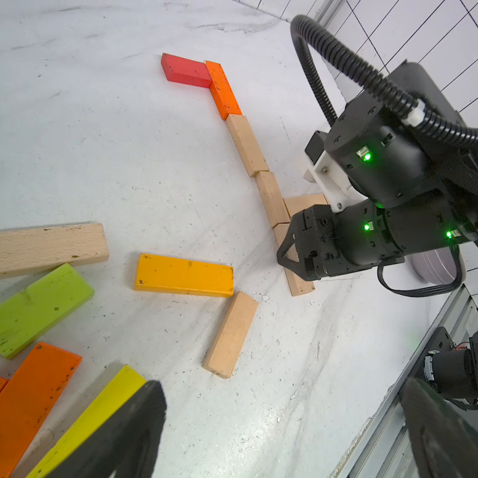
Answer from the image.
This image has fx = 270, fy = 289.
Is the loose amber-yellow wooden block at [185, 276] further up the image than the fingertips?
Yes.

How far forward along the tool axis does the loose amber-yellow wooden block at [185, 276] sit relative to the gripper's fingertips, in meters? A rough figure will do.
0.15 meters forward.

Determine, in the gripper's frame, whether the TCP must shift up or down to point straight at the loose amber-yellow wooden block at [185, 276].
It's down in the gripper's frame.

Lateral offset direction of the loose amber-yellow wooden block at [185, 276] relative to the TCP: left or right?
Left, that's it.

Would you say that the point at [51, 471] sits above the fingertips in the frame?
No.

